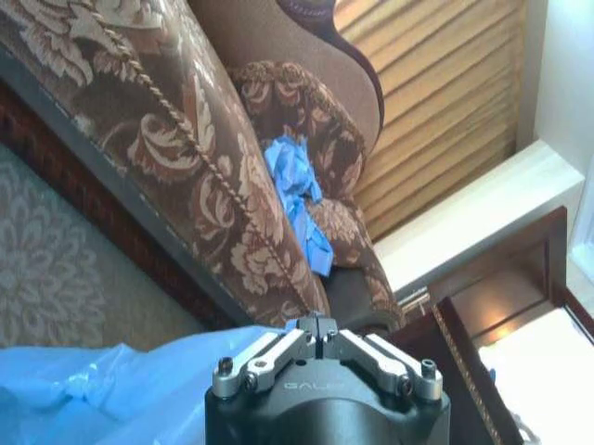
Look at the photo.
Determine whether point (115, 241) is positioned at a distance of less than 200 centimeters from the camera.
yes
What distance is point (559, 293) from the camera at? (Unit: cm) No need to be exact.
About 260 centimeters.
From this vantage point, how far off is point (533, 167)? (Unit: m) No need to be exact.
Roughly 2.44 meters from the viewpoint.
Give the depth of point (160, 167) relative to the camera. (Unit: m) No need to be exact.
Approximately 0.66 meters.
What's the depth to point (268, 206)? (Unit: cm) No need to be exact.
90 centimeters from the camera.
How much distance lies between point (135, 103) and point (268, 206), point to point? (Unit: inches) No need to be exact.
It comes to 16 inches.
